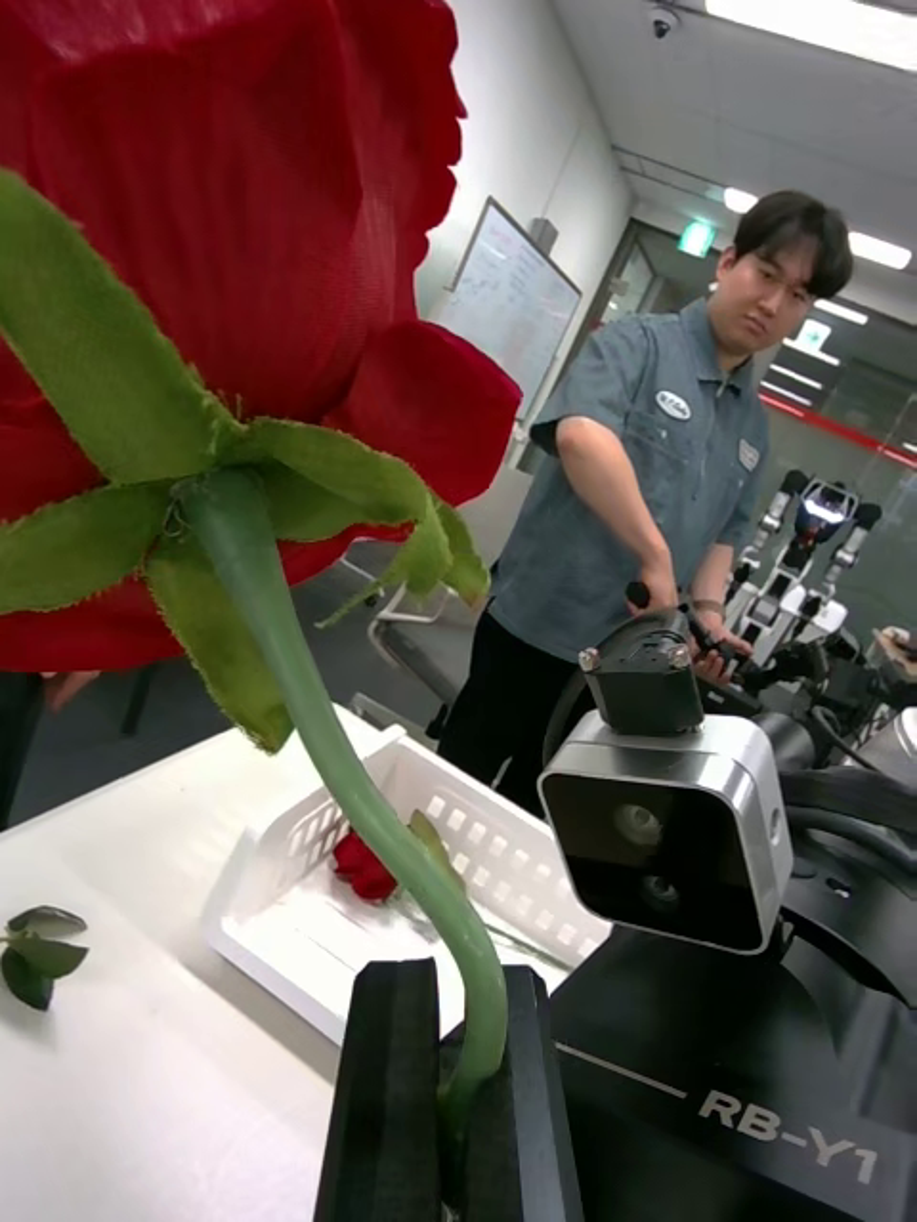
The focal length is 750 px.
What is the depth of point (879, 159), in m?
3.678
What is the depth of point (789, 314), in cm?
107.5
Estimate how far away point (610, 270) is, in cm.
556.3
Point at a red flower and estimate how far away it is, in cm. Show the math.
Location: (352, 860)
Endpoints: (337, 844), (388, 896)
Size in pixels = √((388 − 337)² + (896 − 844)²) = 73 px
Actual size ≈ 6.9 cm
Depth = focal length × actual size ÷ size in pixels = 750 × 6.9 ÷ 73 = 70.9 cm
